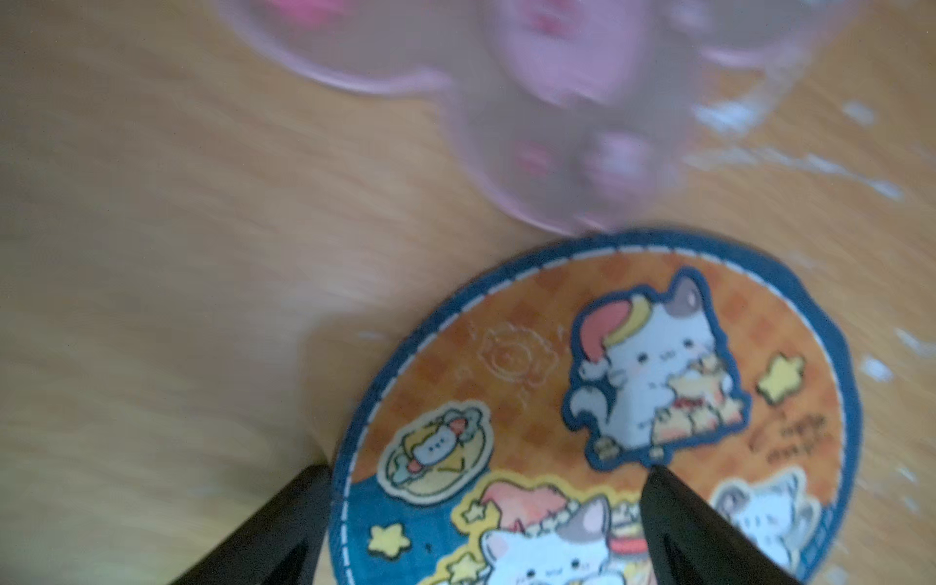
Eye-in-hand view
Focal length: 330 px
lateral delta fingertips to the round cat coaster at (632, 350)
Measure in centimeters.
4.6 cm right
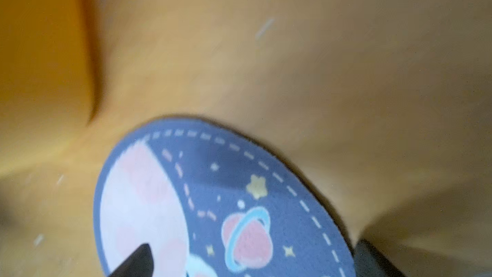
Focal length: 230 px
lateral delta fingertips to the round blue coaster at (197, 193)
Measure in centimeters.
2.5 cm left
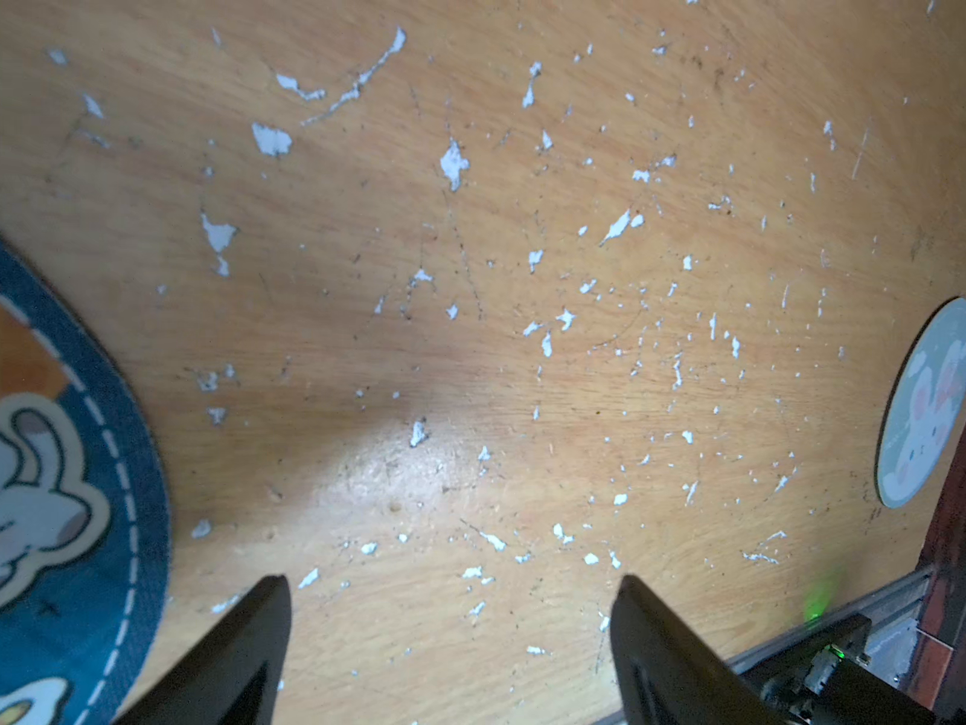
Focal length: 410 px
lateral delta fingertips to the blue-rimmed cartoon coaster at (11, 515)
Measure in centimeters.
9.2 cm left
